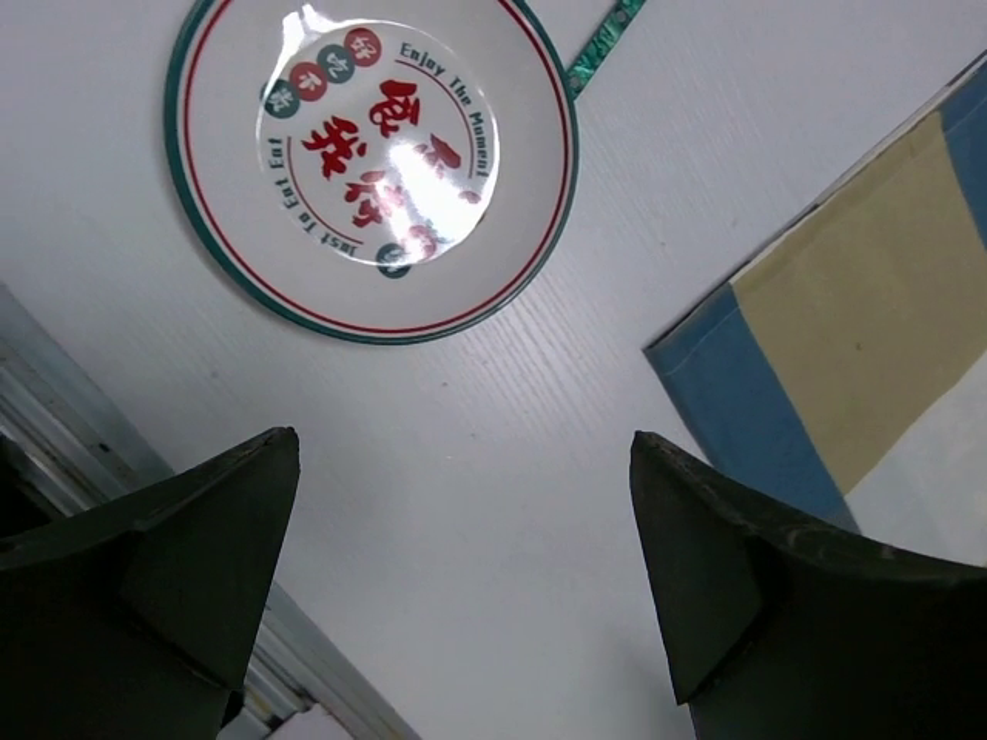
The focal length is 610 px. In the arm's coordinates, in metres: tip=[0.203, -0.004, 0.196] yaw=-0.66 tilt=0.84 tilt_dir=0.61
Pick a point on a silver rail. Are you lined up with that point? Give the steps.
Silver rail: pixel (93, 447)
Spot straight below the gripper: (363, 376)
Gap right in the picture ≈ -0.132 m
Gap up in the picture ≈ -0.033 m
Picture right, in the arm's axes = (cos(yaw), sin(yaw)) = (cos(-0.66), sin(-0.66)) = (0.790, -0.613)
Picture up, in the arm's axes = (-sin(yaw), cos(yaw)) = (0.613, 0.790)
Move = gap right × picture right + gap up × picture up = -0.132 × (0.790, -0.613) + (-0.033) × (0.613, 0.790) = (-0.125, 0.055) m
Goal = tip + move = (0.203, -0.004) + (-0.125, 0.055) = (0.078, 0.051) m
Distance to move = √((-0.125)² + 0.055²) = 0.137 m
Lined up (within 0.02 m)? 0.137 ≥ 0.02, so no
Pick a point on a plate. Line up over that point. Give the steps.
Plate: pixel (372, 170)
Spot straight below the gripper: (363, 376)
Gap right in the picture ≈ 0.005 m
Gap up in the picture ≈ 0.108 m
Picture right, in the arm's axes = (cos(yaw), sin(yaw)) = (cos(-0.66), sin(-0.66)) = (0.790, -0.613)
Picture up, in the arm's axes = (-sin(yaw), cos(yaw)) = (0.613, 0.790)
Move = gap right × picture right + gap up × picture up = 0.005 × (0.790, -0.613) + 0.108 × (0.613, 0.790) = (0.070, 0.082) m
Goal = tip + move = (0.203, -0.004) + (0.070, 0.082) = (0.273, 0.078) m
Distance to move = √(0.070² + 0.082²) = 0.108 m
Already lined up (within 0.02 m)? 0.108 ≥ 0.02, so no
